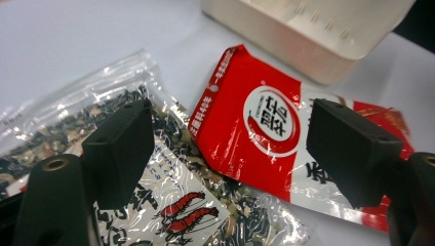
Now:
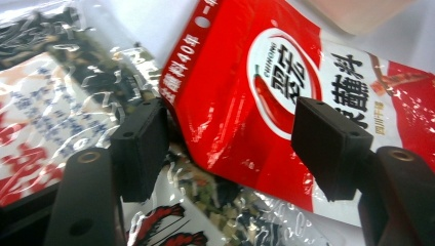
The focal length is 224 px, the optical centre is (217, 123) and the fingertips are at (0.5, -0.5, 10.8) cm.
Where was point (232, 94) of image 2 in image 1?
[233, 129]
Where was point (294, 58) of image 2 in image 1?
[278, 104]
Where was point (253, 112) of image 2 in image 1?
[247, 139]
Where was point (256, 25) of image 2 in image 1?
[250, 85]
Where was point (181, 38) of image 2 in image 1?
[201, 99]
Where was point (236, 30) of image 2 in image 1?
[236, 90]
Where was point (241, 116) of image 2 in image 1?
[239, 142]
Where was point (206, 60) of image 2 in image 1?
[217, 110]
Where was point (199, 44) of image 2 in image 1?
[212, 101]
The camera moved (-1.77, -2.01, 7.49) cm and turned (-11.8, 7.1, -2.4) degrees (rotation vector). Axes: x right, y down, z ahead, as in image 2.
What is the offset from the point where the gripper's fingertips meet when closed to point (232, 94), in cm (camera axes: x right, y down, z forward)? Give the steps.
Match in image 1: (233, 129)
Lens distortion: small
Corrected for the turn = (233, 129) rotated by (11.8, -7.1, 2.4) degrees = (206, 82)
Shift in x = 206 − 232 = -26 px
Pixels from centre = 206 − 217 = -11 px
Depth = (focal length × move right − pixels from centre × move ahead) / shift = (224 × (-1.77) − (-11) × 7.49) / (-26) = (-396.48 − (-82.39)) / (-26) = -314.09 / (-26) = 12.1 cm
Right of the camera = (x − centre x) × depth / focal length = (232 − 217) × 12.1 / 224 = 0.8 cm
Down from the camera = (y − centre y) × depth / focal length = (94 − 123) × 12.1 / 224 = -1.6 cm
From the fingertips = (right, down, depth) − fingertips = (0.8, -1.6, 12.1) − (0.5, -0.5, 10.8) = (0.3, -1.1, 1.3) cm
If I closed now, would that point be between the fingertips? no
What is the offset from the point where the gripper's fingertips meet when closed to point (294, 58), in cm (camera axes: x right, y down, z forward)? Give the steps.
Match in image 1: (278, 104)
Lens distortion: small
Corrected for the turn = (278, 104) rotated by (11.8, -7.1, 2.4) degrees = (252, 59)
Shift in x = 252 − 294 = -42 px
Pixels from centre = 252 − 217 = 35 px
Depth = (focal length × move right − pixels from centre × move ahead) / shift = (224 × (-1.77) − 35 × 7.49) / (-42) = (-396.48 − 262.15) / (-42) = -658.63 / (-42) = 15.7 cm
Right of the camera = (x − centre x) × depth / focal length = (294 − 217) × 15.7 / 224 = 5.4 cm
Down from the camera = (y − centre y) × depth / focal length = (58 − 123) × 15.7 / 224 = -4.6 cm
From the fingertips = (right, down, depth) − fingertips = (5.4, -4.6, 15.7) − (0.5, -0.5, 10.8) = (4.9, -4.1, 4.9) cm
If I closed now, would that point be between the fingertips? no
